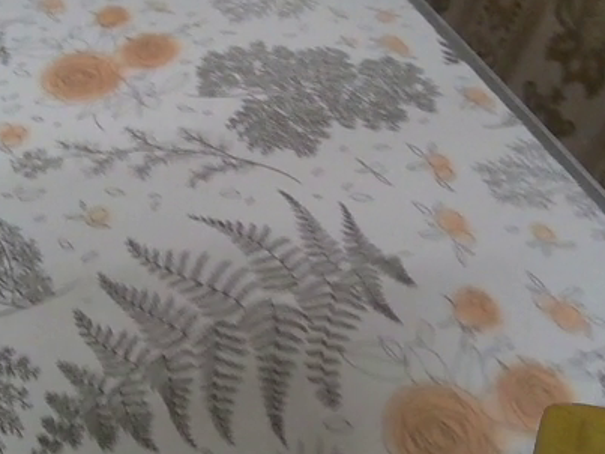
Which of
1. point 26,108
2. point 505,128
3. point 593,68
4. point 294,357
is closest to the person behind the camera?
point 294,357

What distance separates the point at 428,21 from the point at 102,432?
1.019 feet

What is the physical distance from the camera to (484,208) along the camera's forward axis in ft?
0.925

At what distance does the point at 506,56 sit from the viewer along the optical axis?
0.413 metres

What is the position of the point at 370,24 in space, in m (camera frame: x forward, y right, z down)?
(0.360, 0.041, -0.123)

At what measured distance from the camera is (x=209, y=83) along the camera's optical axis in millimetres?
307

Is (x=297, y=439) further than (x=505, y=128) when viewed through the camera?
No

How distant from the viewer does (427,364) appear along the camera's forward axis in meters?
0.229

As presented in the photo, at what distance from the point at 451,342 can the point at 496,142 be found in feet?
0.404

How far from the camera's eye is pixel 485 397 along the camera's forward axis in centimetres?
22.5

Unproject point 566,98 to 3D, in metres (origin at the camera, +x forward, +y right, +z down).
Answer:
(0.378, 0.162, -0.080)

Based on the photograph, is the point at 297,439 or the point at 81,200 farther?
the point at 81,200

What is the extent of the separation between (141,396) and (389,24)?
0.267m

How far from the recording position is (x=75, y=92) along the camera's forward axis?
0.287 meters

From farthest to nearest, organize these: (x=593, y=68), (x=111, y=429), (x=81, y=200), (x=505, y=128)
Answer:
(x=593, y=68), (x=505, y=128), (x=81, y=200), (x=111, y=429)

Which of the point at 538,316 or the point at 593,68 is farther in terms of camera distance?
the point at 593,68

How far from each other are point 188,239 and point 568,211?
17.9cm

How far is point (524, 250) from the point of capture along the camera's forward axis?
10.65 inches

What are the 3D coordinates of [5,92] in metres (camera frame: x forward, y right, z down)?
(0.281, -0.150, -0.068)

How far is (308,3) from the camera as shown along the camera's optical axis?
14.38 inches

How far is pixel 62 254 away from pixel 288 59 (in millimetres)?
170

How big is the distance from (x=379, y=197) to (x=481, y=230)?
4.8 cm

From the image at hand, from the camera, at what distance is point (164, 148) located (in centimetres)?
27.4
